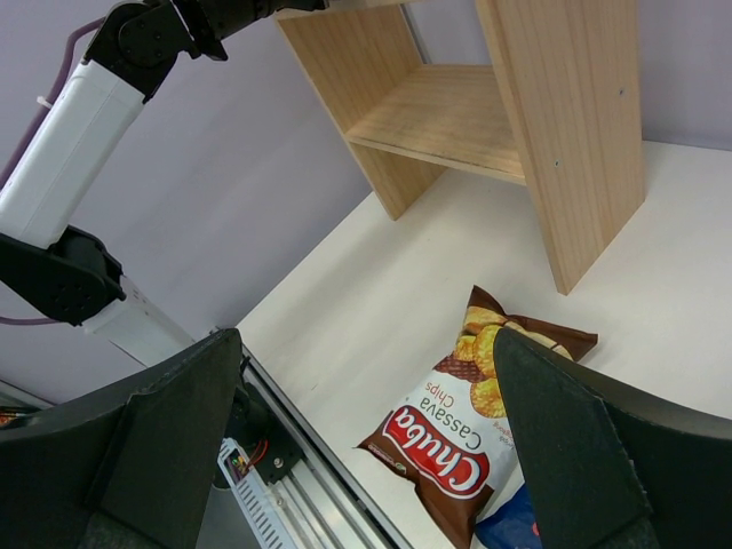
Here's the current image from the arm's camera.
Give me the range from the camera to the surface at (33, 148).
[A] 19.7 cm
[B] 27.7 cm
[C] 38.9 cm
C
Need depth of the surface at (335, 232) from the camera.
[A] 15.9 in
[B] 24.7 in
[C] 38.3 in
C
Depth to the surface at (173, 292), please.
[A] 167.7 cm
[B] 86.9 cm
B
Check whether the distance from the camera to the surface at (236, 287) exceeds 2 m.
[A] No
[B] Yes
A
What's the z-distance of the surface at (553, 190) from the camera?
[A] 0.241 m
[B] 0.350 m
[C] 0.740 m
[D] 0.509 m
D
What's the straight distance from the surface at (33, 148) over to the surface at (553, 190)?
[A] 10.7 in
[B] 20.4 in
B
